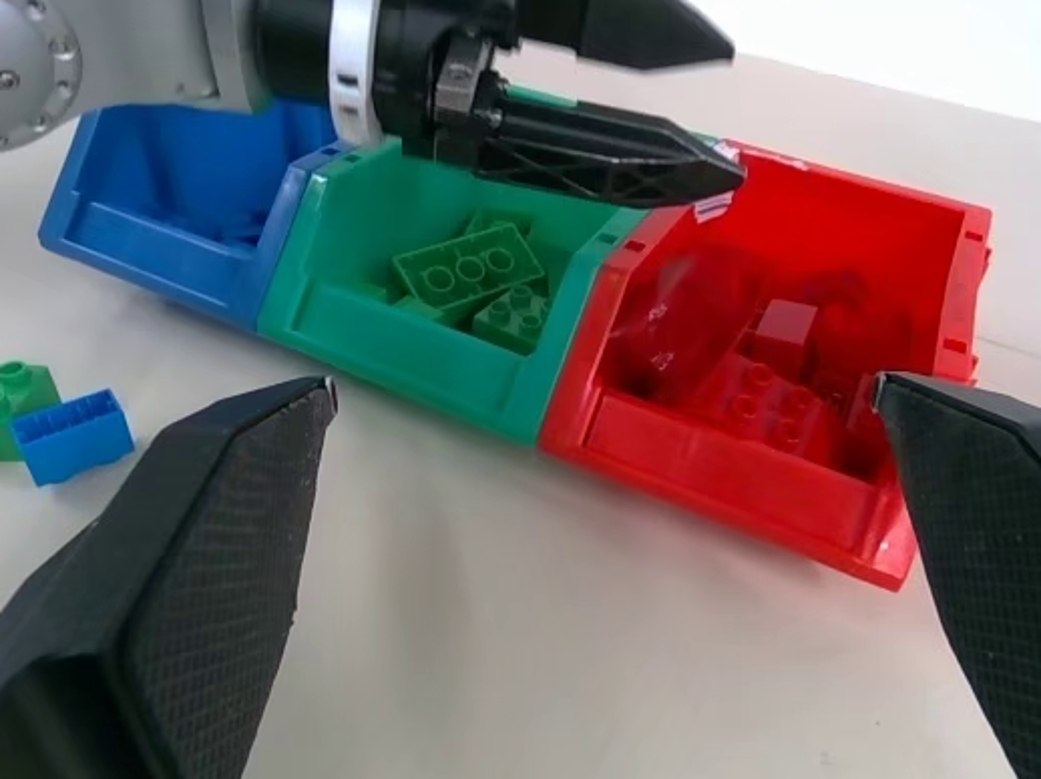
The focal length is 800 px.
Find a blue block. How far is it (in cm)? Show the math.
Location: (81, 434)
Endpoints: (61, 404), (85, 470)
Apparent size = √((85 − 61)² + (470 − 404)²) = 70 px
Actual size ≈ 2.4 cm
Distance = focal length × actual size ÷ apparent size = 800 × 2.4 ÷ 70 = 27.4 cm
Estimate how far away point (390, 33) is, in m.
0.203
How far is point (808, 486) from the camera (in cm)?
25.1
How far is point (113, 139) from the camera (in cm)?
34.0
